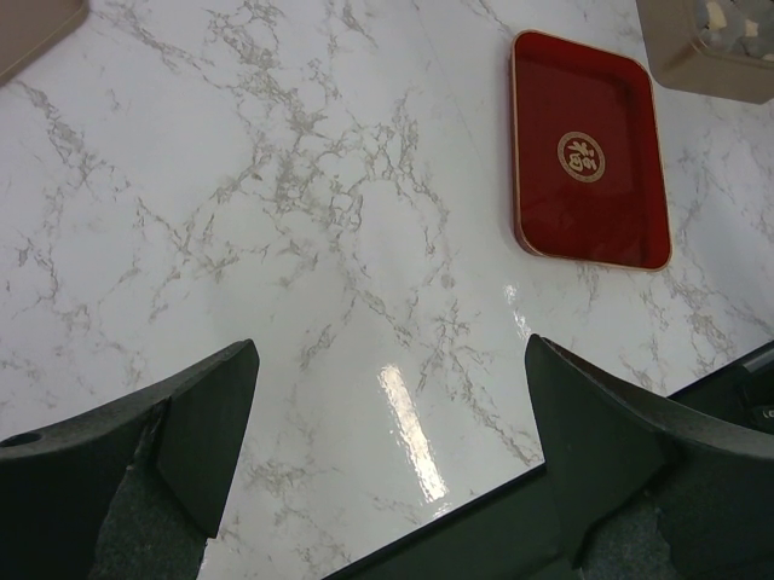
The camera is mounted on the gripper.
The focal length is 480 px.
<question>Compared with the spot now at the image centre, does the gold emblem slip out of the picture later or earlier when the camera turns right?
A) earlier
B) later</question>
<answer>B) later</answer>
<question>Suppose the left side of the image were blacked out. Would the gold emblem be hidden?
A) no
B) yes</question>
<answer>A) no</answer>
